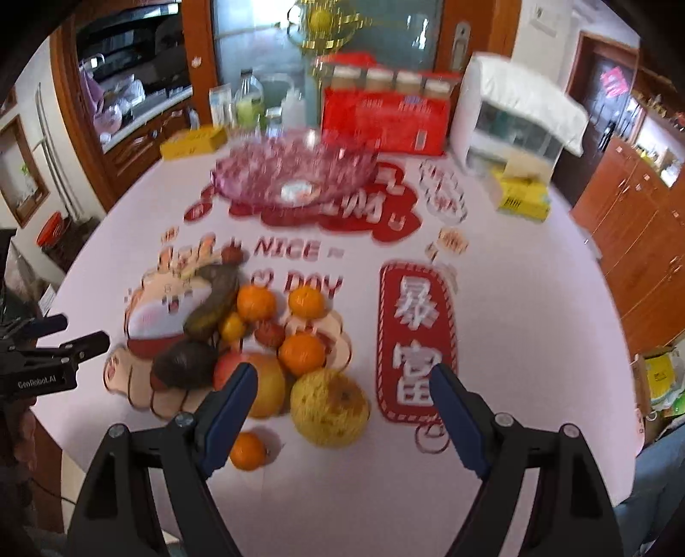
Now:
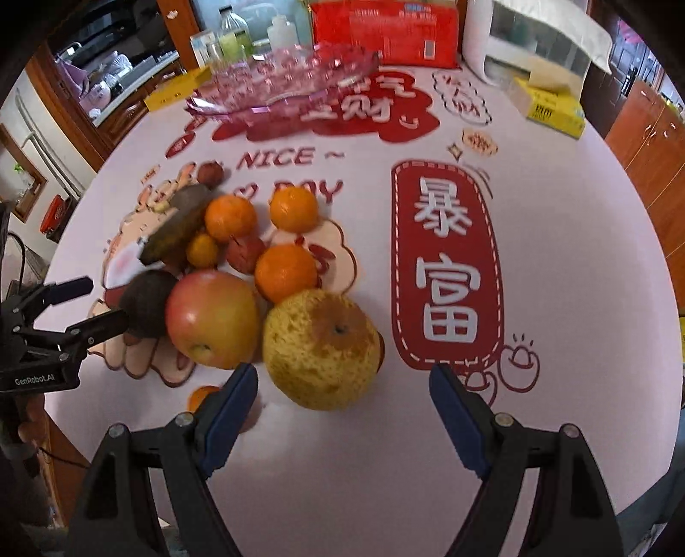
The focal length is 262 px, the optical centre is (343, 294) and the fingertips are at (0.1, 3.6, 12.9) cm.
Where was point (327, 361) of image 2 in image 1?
[338, 416]
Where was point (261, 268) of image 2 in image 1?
[285, 350]
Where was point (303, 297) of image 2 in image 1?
[322, 375]
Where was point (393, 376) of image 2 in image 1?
[377, 428]
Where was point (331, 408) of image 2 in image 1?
[338, 447]
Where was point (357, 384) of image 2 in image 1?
[355, 431]
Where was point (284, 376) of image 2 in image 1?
[309, 425]
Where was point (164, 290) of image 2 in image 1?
[207, 359]
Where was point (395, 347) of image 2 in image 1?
[378, 408]
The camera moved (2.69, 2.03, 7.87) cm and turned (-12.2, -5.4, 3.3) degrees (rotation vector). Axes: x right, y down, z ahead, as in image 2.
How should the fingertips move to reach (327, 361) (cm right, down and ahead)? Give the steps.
In image 1: (338, 416)
Lens distortion: small
With the camera's turn undone = (338, 416) rotated by (12.2, 5.4, -3.3) degrees = (367, 353)
Disparity in x = 367 - 327 = 40 px
Pixels from centre = 367 - 343 = 24 px
Depth = (focal length * move right - pixels from centre * move ahead) / disparity = (262 * 2.69 - 24 * 7.87) / 40 = (704.78 - 188.88) / 40 = 515.9 / 40 = 12.9 cm
Right of the camera = (x - centre x) * depth / focal length = (327 - 343) * 12.9 / 262 = -0.8 cm
Down from the camera = (y - centre y) * depth / focal length = (361 - 294) * 12.9 / 262 = 3.3 cm
From the fingertips = (right, down, depth) - fingertips = (-0.8, 3.3, 12.9) - (0.1, 3.6, 12.9) = (-0.9, -0.3, 0.0) cm
Between the fingers? yes
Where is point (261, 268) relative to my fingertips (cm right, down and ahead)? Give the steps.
In image 1: (285, 350)
Lens distortion: small
With the camera's turn undone = (285, 350) rotated by (12.2, 5.4, -3.3) degrees = (313, 295)
Disparity in x = 313 - 261 = 52 px
Pixels from centre = 313 - 343 = -30 px
Depth = (focal length * move right - pixels from centre * move ahead) / disparity = (262 * 2.69 - (-30) * 7.87) / 52 = (704.78 - (-236.1)) / 52 = 940.88 / 52 = 18.1 cm
Right of the camera ~ -5.9 cm
Down from the camera ~ -1.9 cm
From the fingertips = (right, down, depth) - fingertips = (-5.9, -1.9, 18.1) - (0.1, 3.6, 12.9) = (-6.0, -5.5, 5.2) cm
Between the fingers? no
